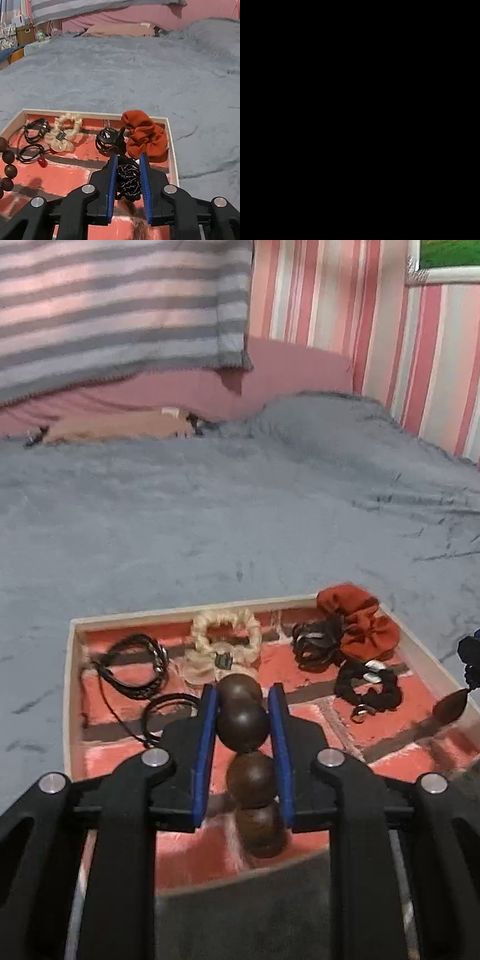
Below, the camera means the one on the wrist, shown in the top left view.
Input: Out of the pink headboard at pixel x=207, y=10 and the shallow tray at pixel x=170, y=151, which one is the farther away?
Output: the pink headboard
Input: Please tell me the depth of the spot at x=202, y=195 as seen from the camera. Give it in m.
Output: 0.205m
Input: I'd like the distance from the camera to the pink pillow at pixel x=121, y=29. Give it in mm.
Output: 1402mm
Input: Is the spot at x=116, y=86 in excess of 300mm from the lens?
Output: yes
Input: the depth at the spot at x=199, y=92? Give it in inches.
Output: 18.0in
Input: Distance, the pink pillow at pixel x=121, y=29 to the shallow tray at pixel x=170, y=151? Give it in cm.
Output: 146.7cm
